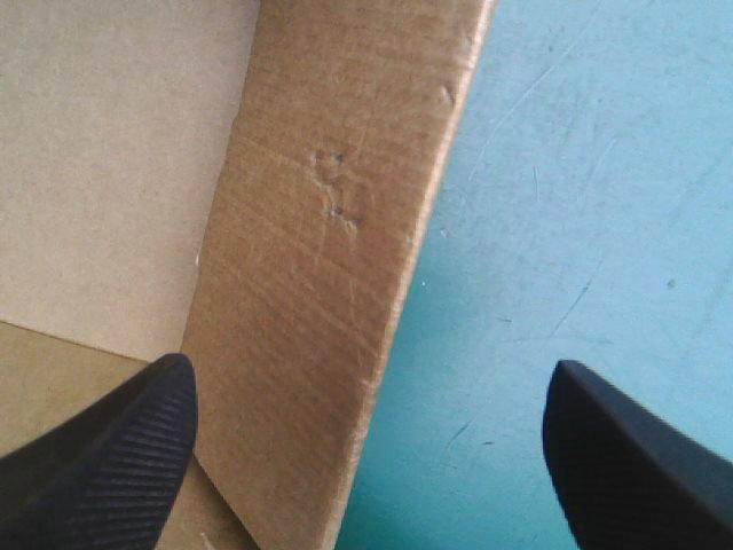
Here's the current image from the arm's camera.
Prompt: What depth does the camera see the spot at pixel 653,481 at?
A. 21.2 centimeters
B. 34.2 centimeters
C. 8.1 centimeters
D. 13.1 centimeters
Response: C. 8.1 centimeters

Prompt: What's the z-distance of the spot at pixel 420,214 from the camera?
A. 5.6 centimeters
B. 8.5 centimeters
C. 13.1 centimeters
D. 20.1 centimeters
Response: C. 13.1 centimeters

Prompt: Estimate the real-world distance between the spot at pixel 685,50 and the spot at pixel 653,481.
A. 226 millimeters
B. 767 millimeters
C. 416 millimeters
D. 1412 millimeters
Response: A. 226 millimeters

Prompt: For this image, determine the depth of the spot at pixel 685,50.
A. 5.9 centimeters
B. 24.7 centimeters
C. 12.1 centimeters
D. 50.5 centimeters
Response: B. 24.7 centimeters

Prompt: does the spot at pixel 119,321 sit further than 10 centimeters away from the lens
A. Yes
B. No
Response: A. Yes

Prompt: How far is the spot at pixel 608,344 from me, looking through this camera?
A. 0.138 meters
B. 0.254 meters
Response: B. 0.254 meters

